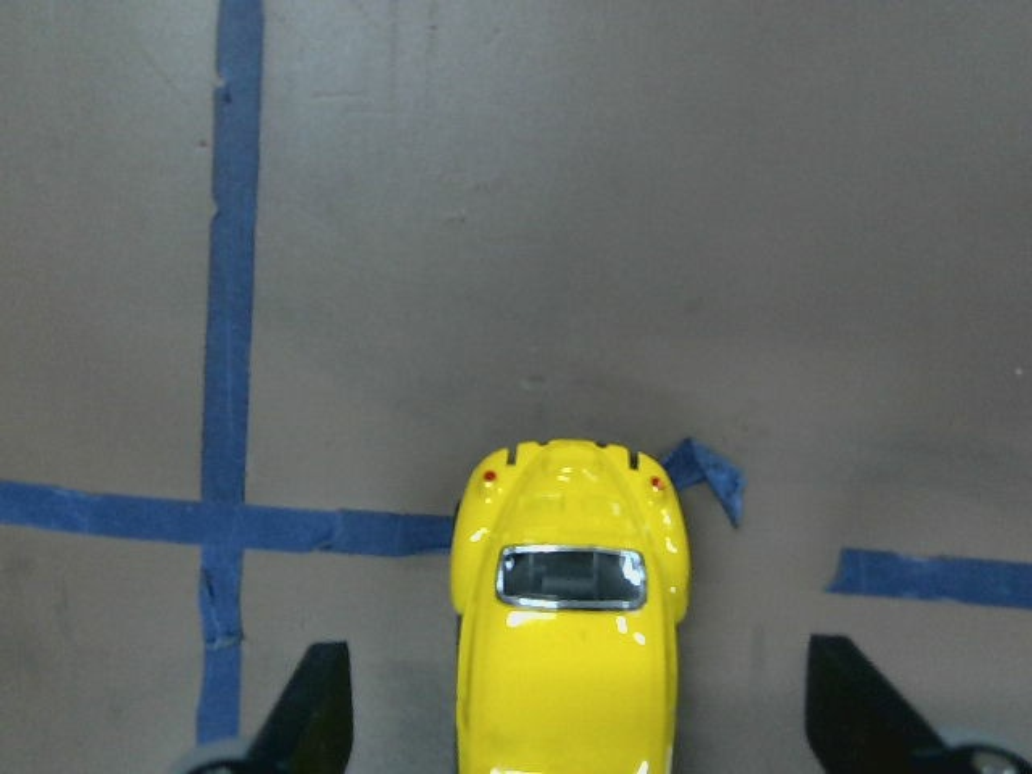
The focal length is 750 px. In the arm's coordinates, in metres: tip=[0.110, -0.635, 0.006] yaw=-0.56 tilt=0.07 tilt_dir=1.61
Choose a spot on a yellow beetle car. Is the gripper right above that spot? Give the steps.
Yellow beetle car: pixel (571, 565)
Going straight down, the gripper lands at: (576, 662)
Gap right in the image: about -0.001 m
Gap up in the image: about 0.029 m
Image right, in the arm's axes = (cos(yaw), sin(yaw)) = (cos(-0.56), sin(-0.56)) = (0.847, -0.531)
Image up, in the arm's axes = (-sin(yaw), cos(yaw)) = (0.531, 0.847)
Move = gap right * image right + gap up * image up = -0.001 * (0.847, -0.531) + 0.029 * (0.531, 0.847) = (0.015, 0.025) m
Target = tip + move = (0.110, -0.635) + (0.015, 0.025) = (0.125, -0.610) m
Distance to move = sqrt(0.015^2 + 0.025^2) = 0.029 m
Lined up (within 0.02 m)? 0.029 >= 0.02, so no
